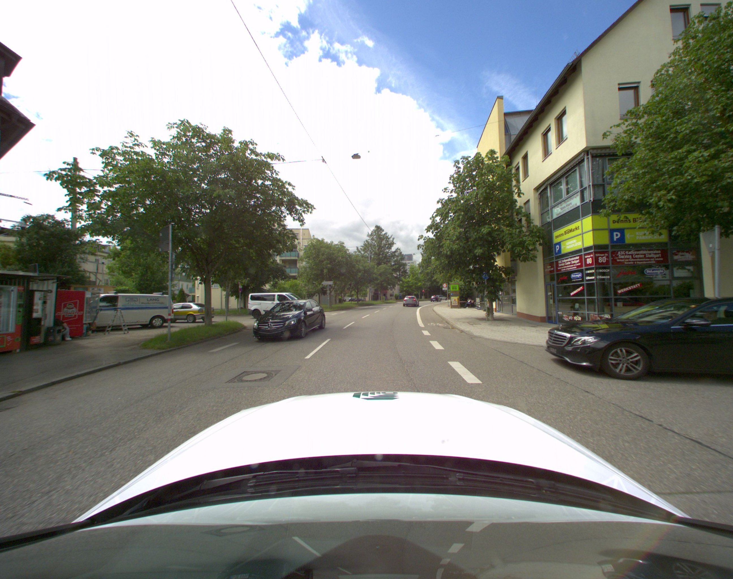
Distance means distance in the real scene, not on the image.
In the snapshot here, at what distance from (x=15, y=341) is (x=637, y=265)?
71.9 ft

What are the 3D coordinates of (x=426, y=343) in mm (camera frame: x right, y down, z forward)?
(1756, 1773, 8795)

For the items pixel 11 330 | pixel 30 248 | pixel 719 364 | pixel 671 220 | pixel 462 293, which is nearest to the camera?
pixel 719 364

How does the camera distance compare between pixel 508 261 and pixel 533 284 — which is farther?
pixel 508 261

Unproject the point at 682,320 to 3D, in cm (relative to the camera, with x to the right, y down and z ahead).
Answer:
(546, 56, 482)

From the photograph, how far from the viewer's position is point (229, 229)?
13238 mm

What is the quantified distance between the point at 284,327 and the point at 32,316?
765cm

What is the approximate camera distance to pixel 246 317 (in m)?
23.9

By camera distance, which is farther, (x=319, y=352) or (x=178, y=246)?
(x=178, y=246)

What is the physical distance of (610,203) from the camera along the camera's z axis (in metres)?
9.11

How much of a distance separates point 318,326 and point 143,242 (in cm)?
899

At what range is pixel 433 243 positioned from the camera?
17430 mm

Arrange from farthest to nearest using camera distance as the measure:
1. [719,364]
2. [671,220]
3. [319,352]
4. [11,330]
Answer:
1. [671,220]
2. [11,330]
3. [319,352]
4. [719,364]

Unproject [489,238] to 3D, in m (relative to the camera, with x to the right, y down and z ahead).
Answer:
(6.64, -2.77, 15.50)

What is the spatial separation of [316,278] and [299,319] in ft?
81.2

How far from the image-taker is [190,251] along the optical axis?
49.2 feet

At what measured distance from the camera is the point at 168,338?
10.2 meters

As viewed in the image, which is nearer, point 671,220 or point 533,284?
point 671,220

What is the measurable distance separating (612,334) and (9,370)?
12992 millimetres

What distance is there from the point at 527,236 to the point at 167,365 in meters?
16.2

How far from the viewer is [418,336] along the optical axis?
1049cm

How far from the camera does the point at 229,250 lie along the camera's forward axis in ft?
47.7

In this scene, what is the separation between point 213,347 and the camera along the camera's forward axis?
31.2 feet
